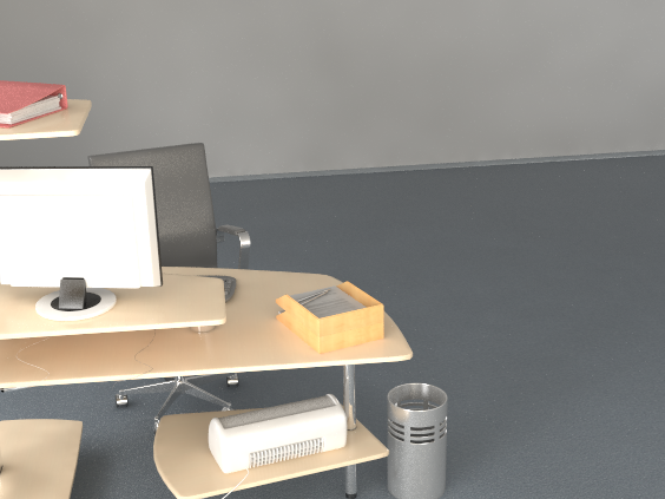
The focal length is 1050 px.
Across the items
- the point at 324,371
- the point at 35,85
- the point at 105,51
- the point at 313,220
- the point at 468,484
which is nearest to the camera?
the point at 35,85

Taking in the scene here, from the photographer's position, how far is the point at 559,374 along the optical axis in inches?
182

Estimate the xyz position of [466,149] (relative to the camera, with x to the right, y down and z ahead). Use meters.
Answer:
(0.98, -0.73, 7.77)

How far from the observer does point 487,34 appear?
296 inches

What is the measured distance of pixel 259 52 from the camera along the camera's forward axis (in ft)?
24.1

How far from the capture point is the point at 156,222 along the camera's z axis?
3.10m

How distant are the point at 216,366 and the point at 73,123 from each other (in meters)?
0.82

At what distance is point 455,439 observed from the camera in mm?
4109

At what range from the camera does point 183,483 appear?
10.9 feet

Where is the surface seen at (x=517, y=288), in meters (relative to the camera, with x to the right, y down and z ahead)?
(0.96, 0.21, 5.56)

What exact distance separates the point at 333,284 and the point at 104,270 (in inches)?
35.6

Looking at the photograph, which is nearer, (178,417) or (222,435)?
(222,435)

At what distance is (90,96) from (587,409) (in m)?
4.40

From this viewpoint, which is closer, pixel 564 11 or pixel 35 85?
pixel 35 85

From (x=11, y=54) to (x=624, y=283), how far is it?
432 cm

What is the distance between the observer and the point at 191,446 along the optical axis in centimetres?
354

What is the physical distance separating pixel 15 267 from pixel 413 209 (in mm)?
4027

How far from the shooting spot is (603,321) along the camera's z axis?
5138 mm

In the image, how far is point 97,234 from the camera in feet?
10.1

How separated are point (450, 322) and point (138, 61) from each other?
10.8 feet

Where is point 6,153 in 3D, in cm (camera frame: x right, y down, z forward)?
(-233, -68, 735)

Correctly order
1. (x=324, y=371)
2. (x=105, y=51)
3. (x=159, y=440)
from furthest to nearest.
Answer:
(x=105, y=51) > (x=324, y=371) > (x=159, y=440)
